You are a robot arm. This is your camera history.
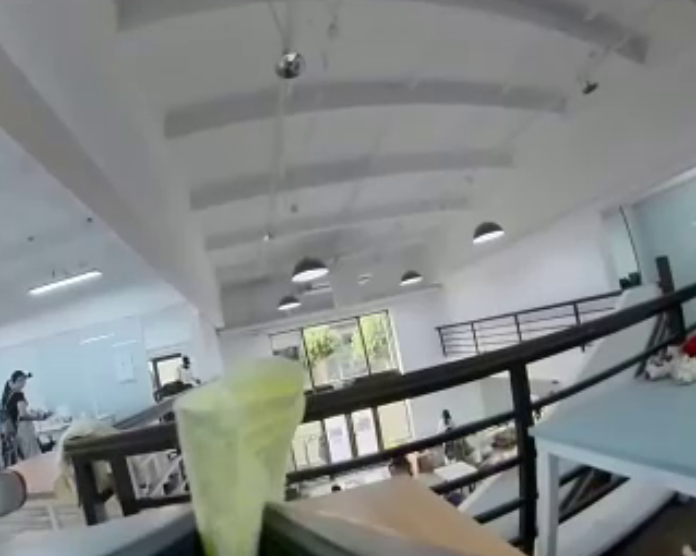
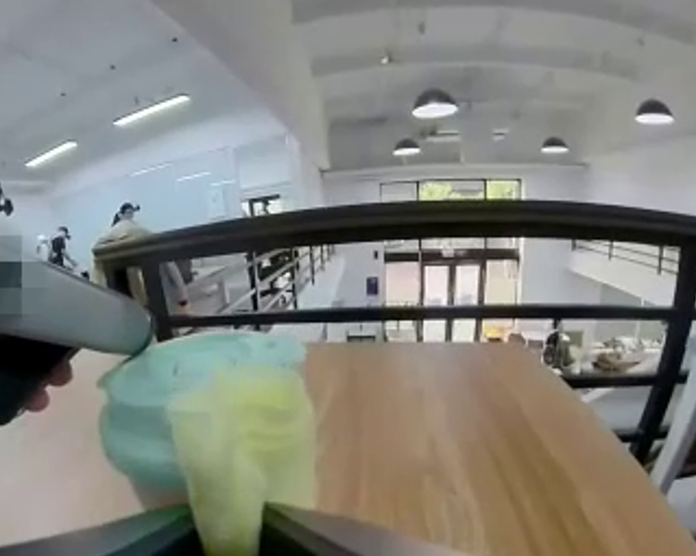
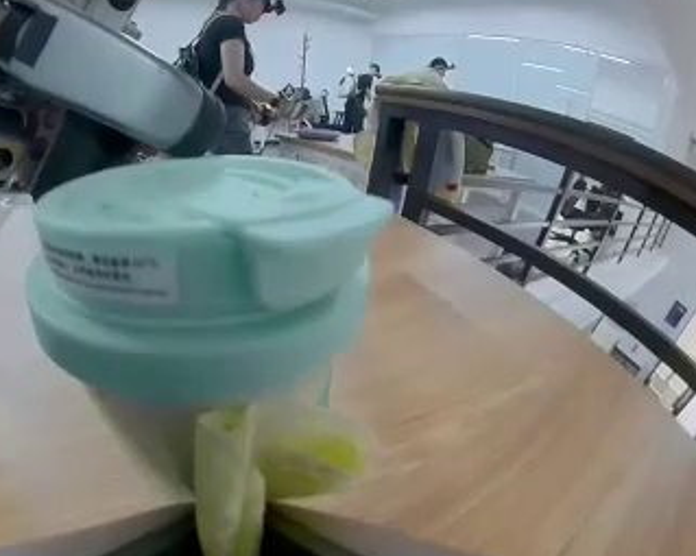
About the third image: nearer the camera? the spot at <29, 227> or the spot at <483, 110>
the spot at <29, 227>
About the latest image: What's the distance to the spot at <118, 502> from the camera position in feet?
0.4 ft
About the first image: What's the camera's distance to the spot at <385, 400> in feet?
3.3 ft
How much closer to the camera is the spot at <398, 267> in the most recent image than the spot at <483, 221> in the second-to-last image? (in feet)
0.7 ft
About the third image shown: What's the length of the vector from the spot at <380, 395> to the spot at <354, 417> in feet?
0.1 ft
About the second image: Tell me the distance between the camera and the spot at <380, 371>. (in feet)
1.7 ft
